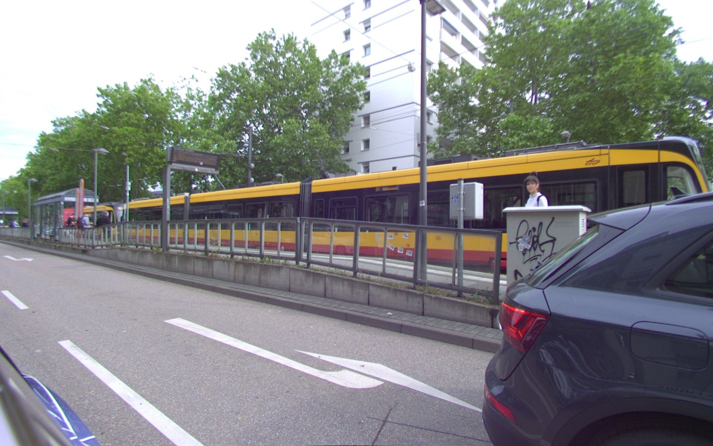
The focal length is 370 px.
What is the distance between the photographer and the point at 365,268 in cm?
618

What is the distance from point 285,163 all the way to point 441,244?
95.7 ft

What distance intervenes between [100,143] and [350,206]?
39.7 meters

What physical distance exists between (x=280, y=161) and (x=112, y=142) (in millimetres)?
19881

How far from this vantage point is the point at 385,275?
19.1 feet

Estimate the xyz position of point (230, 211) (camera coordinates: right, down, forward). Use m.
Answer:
(-6.43, -0.53, 19.82)

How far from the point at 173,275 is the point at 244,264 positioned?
3139mm

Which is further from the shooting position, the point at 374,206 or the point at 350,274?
the point at 374,206

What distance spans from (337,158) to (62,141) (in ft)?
118

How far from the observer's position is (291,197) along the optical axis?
53.3 feet

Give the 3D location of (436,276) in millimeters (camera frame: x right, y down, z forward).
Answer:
(1487, 927, 6441)

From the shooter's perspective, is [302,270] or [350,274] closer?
[350,274]

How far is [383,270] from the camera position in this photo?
6.82m

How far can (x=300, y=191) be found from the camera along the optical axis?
52.7ft

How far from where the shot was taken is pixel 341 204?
1742cm

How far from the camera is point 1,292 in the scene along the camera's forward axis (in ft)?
28.3

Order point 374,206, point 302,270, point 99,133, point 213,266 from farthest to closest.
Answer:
point 99,133
point 374,206
point 213,266
point 302,270

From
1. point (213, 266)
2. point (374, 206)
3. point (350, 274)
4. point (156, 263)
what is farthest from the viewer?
point (374, 206)

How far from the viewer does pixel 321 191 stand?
15204 millimetres

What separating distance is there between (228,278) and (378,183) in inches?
259

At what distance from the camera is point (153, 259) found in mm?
11476

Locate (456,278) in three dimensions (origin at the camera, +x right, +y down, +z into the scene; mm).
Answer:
(1765, 918, 6170)

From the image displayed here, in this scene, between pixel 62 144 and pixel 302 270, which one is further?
pixel 62 144
